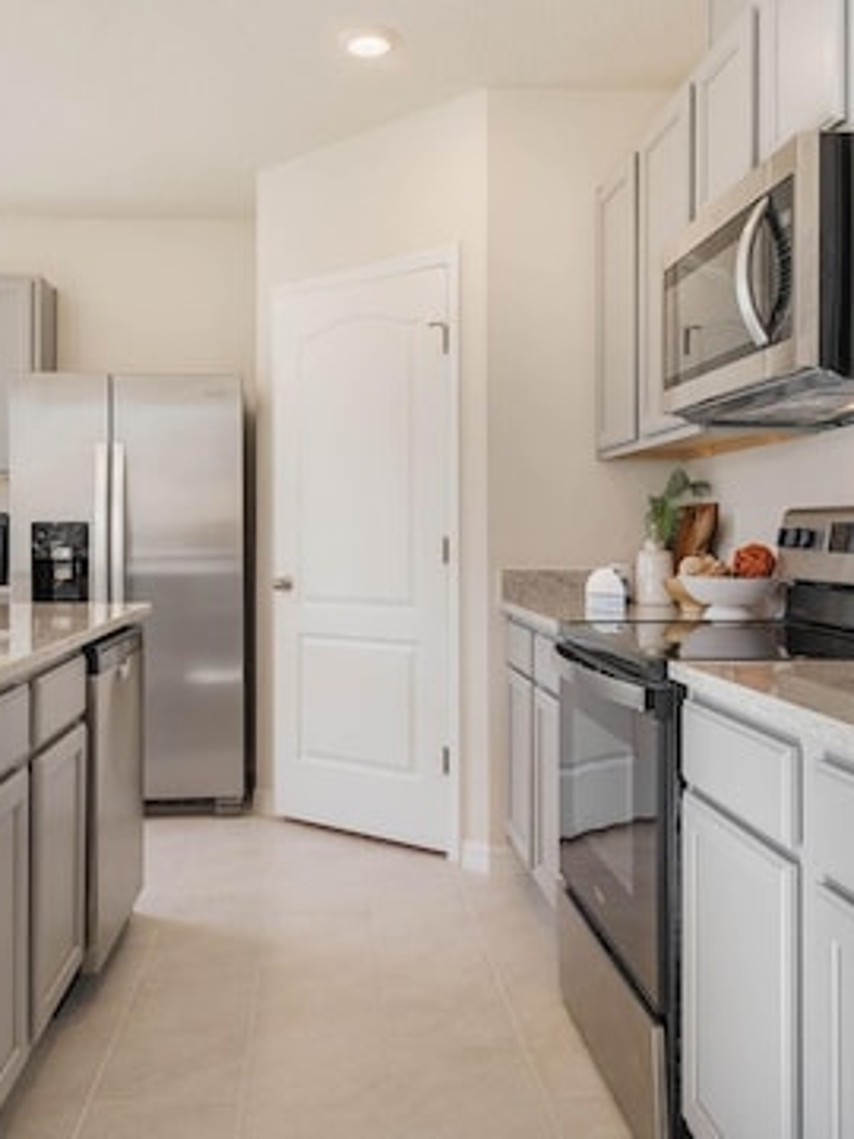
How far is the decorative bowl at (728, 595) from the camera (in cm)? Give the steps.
Opposite edges: (678, 582), (780, 584)
Actual span ≈ 25.9 cm
Apparent span = √((780 − 678)² + (584 − 582)²) = 102 px
Focal length ≈ 980 px
Distance from the camera = focal length × actual span ÷ apparent span = 980 × 25.9 ÷ 102 = 248.8 cm
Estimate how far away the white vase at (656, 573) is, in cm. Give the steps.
Opposite edges: (652, 540), (650, 606)
Actual span ≈ 19.9 cm
Apparent span = √((652 − 650)² + (606 − 540)²) = 66 px
Distance from the camera = focal length × actual span ÷ apparent span = 980 × 19.9 ÷ 66 = 295.5 cm
